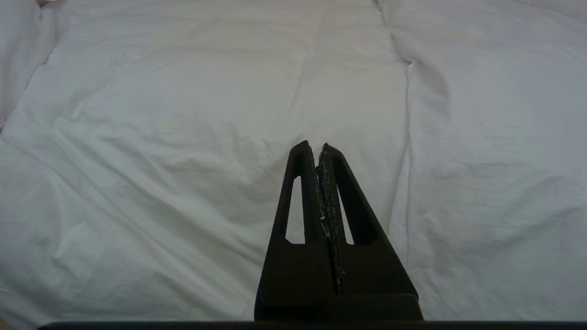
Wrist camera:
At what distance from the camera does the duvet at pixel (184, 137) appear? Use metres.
around 0.435 m
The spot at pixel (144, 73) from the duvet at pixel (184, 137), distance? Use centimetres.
around 15.5 cm
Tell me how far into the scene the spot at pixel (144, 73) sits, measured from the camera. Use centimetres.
around 49.6 cm
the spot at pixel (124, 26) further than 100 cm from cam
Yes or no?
no
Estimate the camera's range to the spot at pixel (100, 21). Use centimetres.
around 74.1 cm
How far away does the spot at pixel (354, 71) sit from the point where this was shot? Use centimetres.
around 51.0 cm
